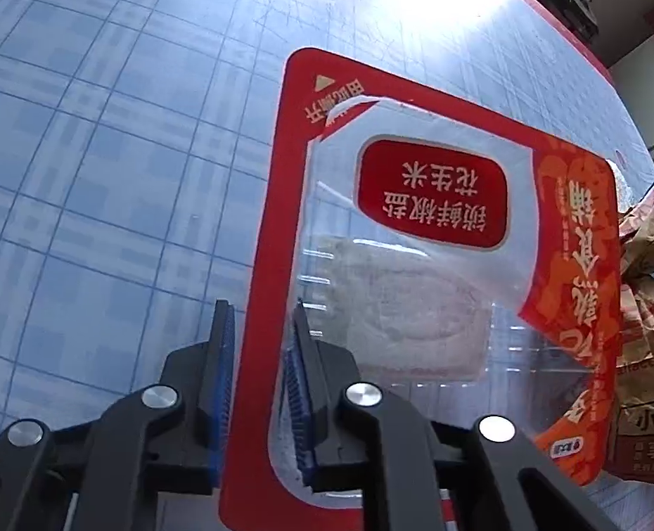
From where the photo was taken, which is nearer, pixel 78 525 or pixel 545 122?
pixel 78 525

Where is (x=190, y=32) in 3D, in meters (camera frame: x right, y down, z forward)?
(-0.056, -0.099, 0.158)

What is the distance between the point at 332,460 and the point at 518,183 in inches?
3.84

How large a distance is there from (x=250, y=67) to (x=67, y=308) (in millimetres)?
123

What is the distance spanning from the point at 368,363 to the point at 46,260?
0.316 ft

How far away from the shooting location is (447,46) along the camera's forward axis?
266 millimetres

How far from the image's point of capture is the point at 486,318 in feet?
0.40

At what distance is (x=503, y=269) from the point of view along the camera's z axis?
121 mm

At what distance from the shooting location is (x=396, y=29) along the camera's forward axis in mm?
238

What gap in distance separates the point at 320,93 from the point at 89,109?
3.34 inches

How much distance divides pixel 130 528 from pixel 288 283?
0.213 feet

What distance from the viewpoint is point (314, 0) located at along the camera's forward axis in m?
0.21

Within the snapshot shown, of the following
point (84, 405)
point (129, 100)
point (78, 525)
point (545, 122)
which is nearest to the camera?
point (78, 525)

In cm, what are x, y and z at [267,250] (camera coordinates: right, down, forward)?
(-1.4, -0.4, 9.9)

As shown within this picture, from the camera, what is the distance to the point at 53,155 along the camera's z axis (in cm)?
11.7

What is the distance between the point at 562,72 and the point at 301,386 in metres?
0.47

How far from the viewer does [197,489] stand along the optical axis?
0.06 m

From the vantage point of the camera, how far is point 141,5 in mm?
149

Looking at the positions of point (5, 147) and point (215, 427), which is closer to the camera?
point (215, 427)

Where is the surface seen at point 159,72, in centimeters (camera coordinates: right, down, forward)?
(-6.3, -7.4, 14.5)

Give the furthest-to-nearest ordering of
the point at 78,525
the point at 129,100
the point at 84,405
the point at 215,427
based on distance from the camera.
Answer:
the point at 129,100, the point at 84,405, the point at 215,427, the point at 78,525

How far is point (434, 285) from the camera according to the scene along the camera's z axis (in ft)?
0.38

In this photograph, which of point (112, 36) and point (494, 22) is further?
point (494, 22)
